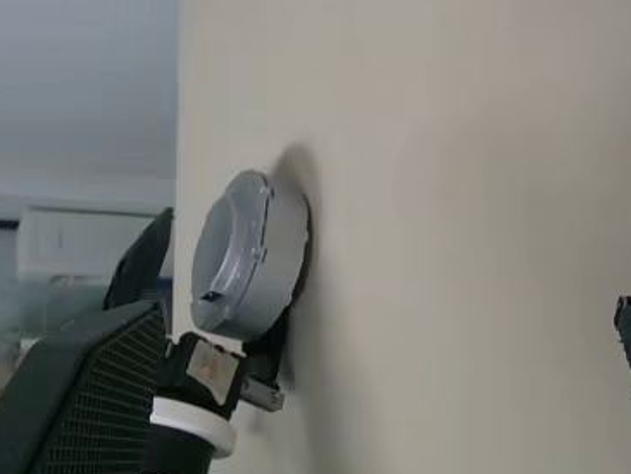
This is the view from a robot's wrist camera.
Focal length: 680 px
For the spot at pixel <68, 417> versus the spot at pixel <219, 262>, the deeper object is the spot at pixel <219, 262>.
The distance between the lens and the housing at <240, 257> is 0.339 m.
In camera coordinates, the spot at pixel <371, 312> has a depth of 0.288 m.
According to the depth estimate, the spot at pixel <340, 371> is 0.311 m from the camera.
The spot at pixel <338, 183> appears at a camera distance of 0.324 m.
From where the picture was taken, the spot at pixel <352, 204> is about 0.309 m away.
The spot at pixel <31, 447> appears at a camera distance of 0.060 m.
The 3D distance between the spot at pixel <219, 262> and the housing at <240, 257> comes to 0.018 m.
